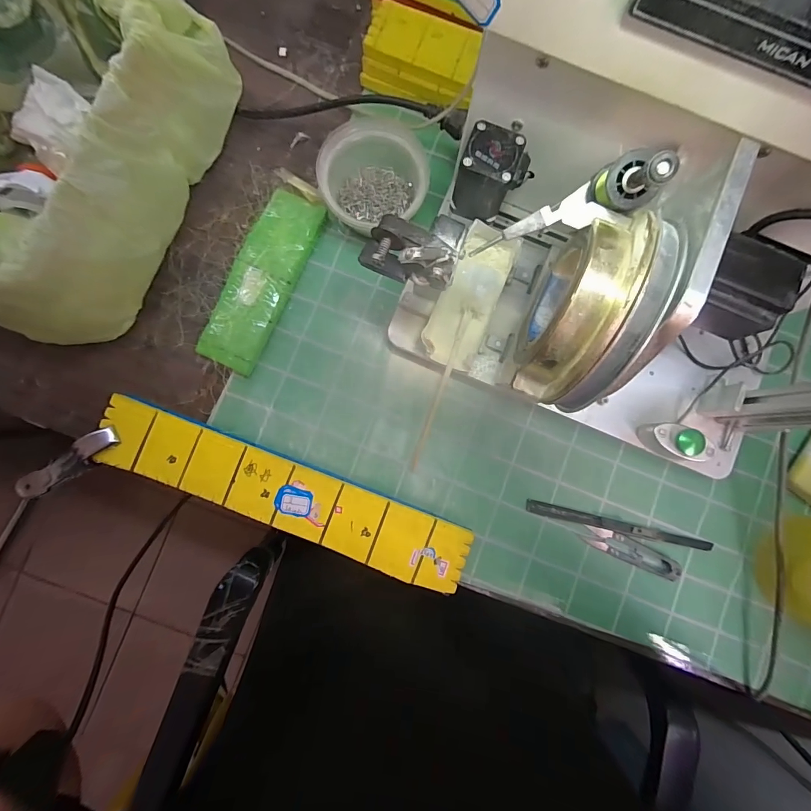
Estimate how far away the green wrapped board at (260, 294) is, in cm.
38.3
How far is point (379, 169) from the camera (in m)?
0.344
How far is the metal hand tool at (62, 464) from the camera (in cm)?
36.1
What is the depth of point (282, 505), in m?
0.345
